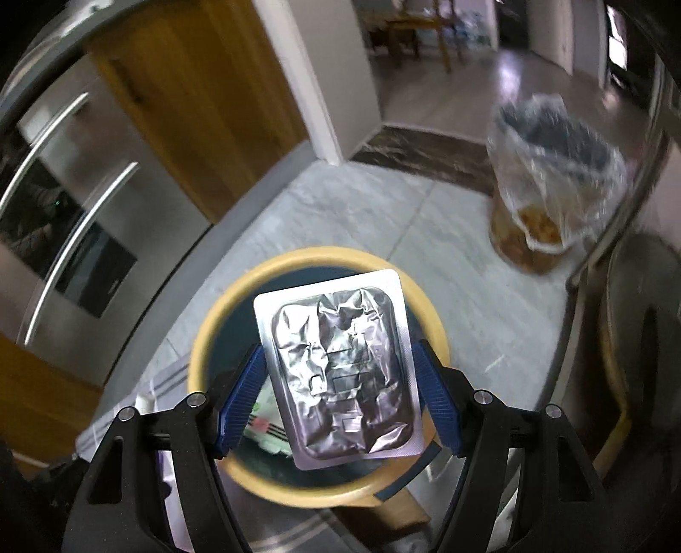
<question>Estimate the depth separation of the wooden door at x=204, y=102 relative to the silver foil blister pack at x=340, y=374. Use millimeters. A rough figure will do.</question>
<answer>about 344 mm</answer>
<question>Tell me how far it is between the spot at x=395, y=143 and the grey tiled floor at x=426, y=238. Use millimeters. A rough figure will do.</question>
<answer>about 444 mm</answer>
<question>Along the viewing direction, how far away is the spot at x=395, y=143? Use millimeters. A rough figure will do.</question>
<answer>about 806 mm</answer>
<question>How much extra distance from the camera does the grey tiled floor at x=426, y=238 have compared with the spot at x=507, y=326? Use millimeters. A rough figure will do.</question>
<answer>about 150 mm</answer>
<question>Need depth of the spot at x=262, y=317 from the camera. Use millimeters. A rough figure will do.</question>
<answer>about 118 mm</answer>
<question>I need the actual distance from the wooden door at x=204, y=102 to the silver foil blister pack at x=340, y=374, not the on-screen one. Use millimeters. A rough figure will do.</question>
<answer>about 665 mm</answer>
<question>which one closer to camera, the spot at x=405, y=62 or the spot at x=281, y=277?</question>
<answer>the spot at x=281, y=277</answer>
